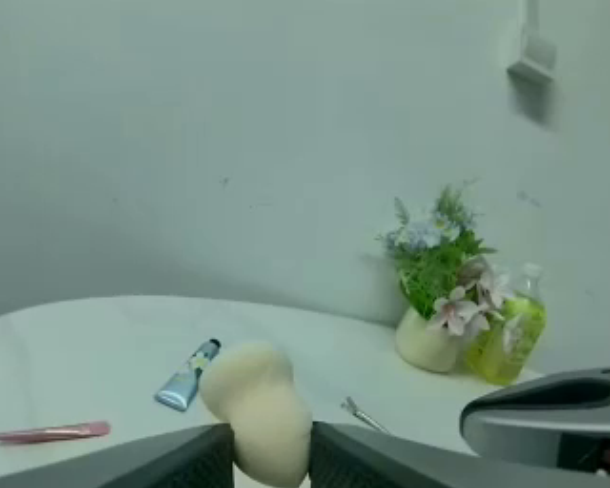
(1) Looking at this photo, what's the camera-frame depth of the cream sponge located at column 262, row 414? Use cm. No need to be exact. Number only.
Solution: 9
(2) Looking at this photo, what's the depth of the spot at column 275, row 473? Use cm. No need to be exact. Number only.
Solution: 9
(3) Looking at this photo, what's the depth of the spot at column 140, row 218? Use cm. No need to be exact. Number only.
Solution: 57
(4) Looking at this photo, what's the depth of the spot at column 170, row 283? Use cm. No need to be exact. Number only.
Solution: 59
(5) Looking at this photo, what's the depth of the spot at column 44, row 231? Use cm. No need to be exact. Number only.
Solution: 59
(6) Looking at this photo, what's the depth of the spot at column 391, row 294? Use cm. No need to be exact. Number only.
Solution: 56
